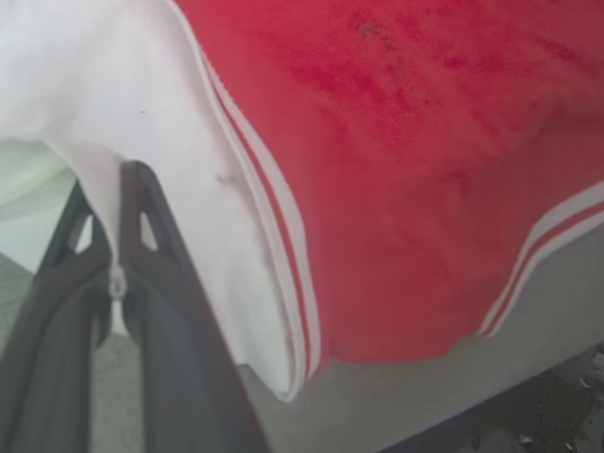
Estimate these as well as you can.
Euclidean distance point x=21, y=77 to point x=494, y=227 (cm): 15
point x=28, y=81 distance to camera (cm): 11
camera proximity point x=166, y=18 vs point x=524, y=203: point x=166, y=18
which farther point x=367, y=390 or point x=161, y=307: point x=367, y=390
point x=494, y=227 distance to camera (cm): 20
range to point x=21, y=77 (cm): 11
